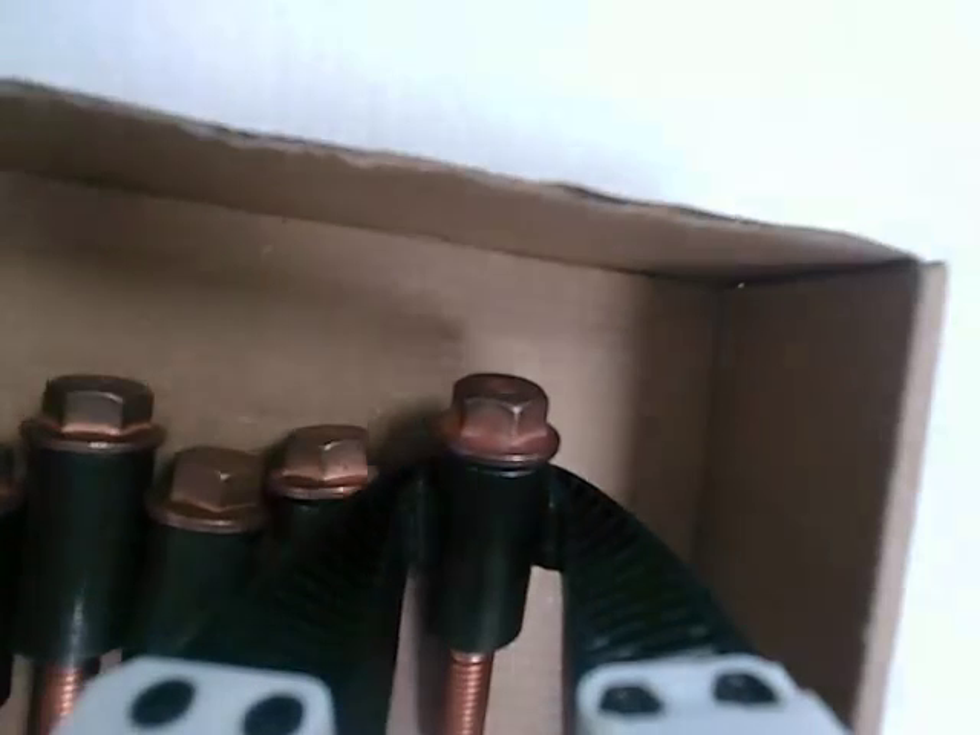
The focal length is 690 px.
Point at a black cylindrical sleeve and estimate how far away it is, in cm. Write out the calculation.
Pixel: (480, 538)
Edge pixels: (438, 553), (539, 553)
Apparent size = 539 − 438 = 101 px
Actual size ≈ 1.7 cm
Depth = focal length × actual size / apparent size = 690 × 1.7 / 101 = 11.6 cm
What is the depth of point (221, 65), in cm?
12.4
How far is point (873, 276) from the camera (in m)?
0.099
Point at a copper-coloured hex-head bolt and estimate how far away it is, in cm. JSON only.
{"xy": [496, 418], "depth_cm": 10.9}
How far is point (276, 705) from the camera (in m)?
0.073
